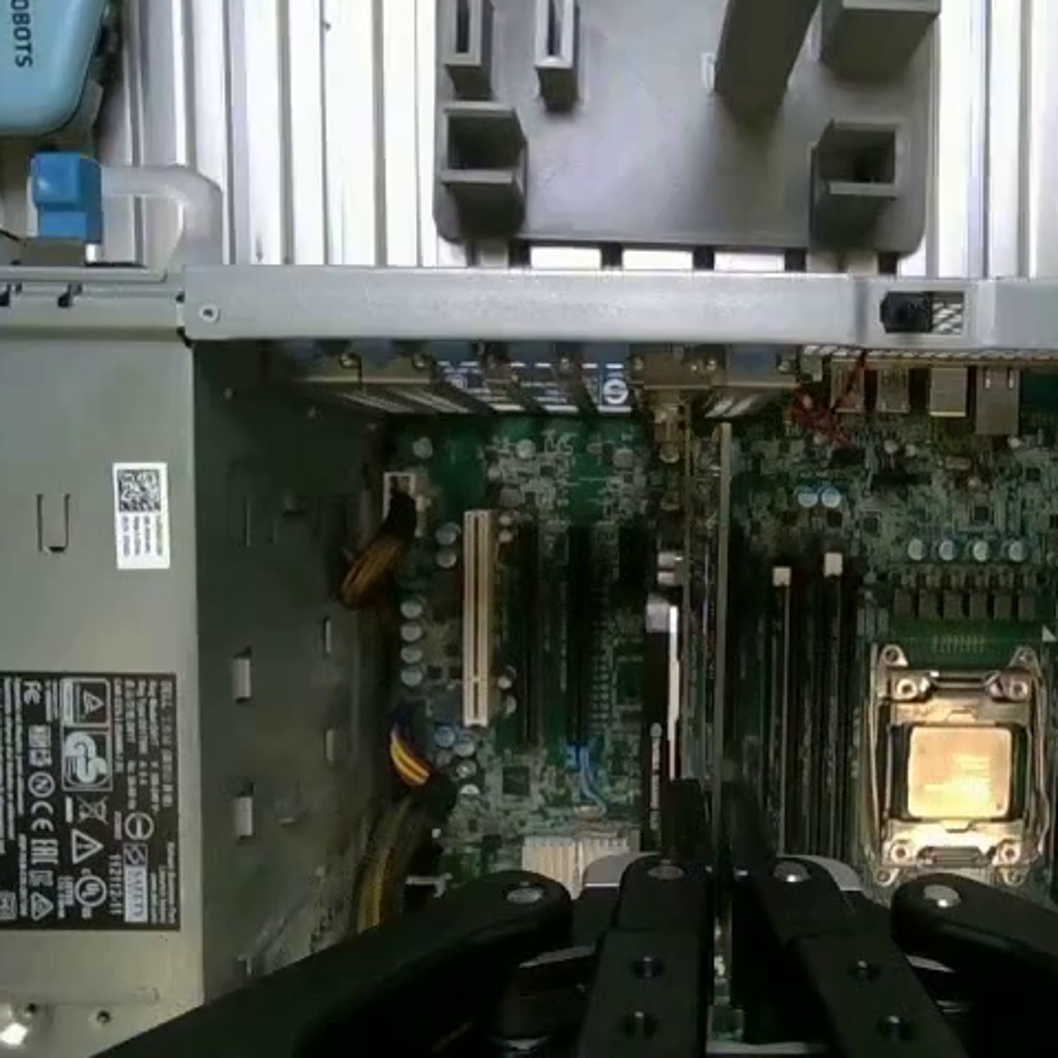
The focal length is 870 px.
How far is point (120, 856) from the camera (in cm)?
21.0
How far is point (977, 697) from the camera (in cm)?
35.5
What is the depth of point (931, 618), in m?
0.36
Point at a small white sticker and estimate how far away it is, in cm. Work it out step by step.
Position in the image: (142, 483)
Edge pixels: (139, 463), (143, 566)
Size in pixels = sqrt((143 - 139)**2 + (566 - 463)**2) = 103 px
Real size ~ 2.5 cm
Depth = focal length * real size / size in pixels = 870 * 2.5 / 103 = 21.1 cm
